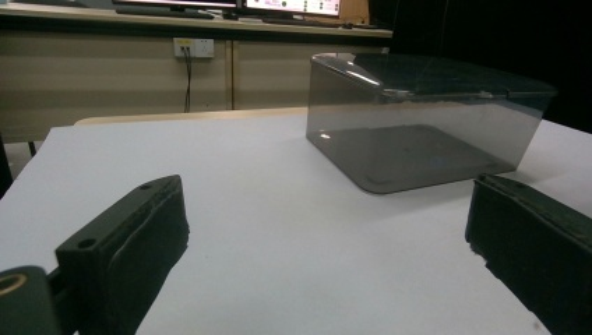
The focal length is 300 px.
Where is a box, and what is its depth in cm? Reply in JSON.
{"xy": [422, 122], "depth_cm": 26.4}
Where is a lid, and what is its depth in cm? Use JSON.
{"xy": [408, 77], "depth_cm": 28.2}
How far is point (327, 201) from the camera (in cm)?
27.5
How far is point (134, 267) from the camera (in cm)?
6.8
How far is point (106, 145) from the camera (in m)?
0.337
